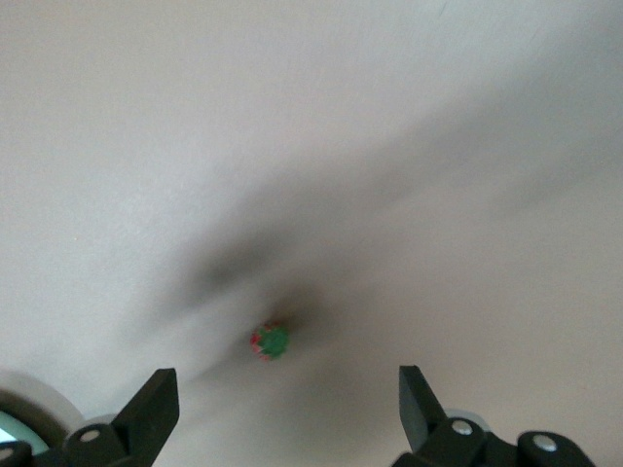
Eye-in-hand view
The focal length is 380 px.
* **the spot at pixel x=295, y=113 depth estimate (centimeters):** 26
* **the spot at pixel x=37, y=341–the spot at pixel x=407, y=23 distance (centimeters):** 43
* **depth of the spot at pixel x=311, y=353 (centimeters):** 33
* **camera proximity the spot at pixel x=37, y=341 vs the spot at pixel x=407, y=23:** spot at pixel x=407, y=23
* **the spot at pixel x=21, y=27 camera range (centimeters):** 26
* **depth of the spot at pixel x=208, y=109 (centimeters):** 27
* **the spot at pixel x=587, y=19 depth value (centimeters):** 22
